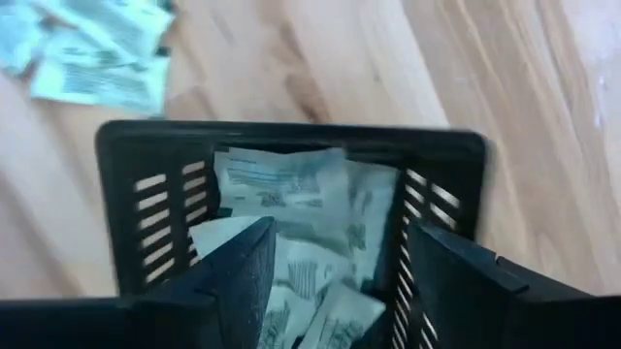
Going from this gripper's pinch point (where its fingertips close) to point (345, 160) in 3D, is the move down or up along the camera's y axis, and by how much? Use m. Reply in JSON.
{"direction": "up", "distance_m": 0.024}

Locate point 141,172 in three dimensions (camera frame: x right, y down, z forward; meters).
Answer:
(-0.057, -0.001, 0.101)

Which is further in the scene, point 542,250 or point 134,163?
point 542,250

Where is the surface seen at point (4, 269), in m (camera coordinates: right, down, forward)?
(-0.194, 0.059, 0.195)

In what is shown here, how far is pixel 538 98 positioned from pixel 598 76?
22 millimetres

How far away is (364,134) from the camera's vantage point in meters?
0.089

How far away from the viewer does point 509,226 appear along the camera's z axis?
14.3 cm

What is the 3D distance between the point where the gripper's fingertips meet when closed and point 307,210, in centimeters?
2.7

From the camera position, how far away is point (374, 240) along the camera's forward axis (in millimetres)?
137

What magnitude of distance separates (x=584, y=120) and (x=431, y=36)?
0.071m

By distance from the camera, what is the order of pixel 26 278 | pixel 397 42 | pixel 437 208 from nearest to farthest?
pixel 437 208 < pixel 397 42 < pixel 26 278

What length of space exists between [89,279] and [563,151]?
256 mm

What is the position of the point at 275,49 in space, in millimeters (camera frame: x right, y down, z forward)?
(-18, -55, 138)

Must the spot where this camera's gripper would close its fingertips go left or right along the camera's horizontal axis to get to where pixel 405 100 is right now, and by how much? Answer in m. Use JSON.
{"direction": "right", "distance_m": 0.027}

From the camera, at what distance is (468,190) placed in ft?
0.305

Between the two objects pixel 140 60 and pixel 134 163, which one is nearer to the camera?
pixel 134 163

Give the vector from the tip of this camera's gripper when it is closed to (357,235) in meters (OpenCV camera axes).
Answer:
(0.007, 0.007, 0.027)

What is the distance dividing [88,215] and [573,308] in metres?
0.210

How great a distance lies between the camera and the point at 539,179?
136mm

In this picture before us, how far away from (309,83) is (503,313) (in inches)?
4.38

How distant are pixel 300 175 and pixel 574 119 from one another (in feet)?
0.374

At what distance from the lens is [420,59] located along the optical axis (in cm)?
13.1

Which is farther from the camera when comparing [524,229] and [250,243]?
[524,229]

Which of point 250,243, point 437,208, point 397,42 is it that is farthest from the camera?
point 397,42

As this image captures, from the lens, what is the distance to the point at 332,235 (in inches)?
5.35

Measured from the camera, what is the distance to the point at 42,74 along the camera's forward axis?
0.155 meters

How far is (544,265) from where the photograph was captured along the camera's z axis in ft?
0.475
